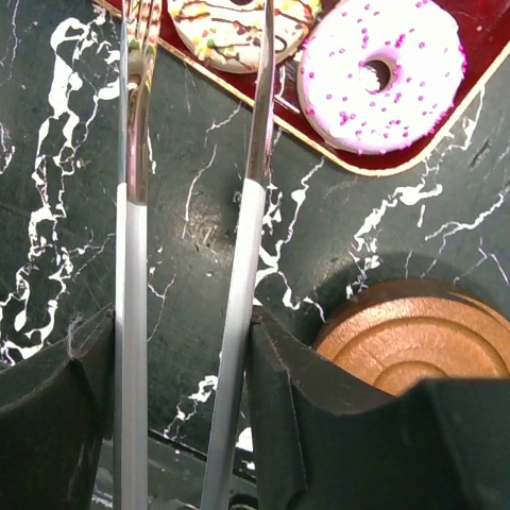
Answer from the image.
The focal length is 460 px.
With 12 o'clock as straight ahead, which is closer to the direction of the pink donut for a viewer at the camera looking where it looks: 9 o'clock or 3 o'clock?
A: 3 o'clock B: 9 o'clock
A

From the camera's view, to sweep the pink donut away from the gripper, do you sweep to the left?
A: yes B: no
B

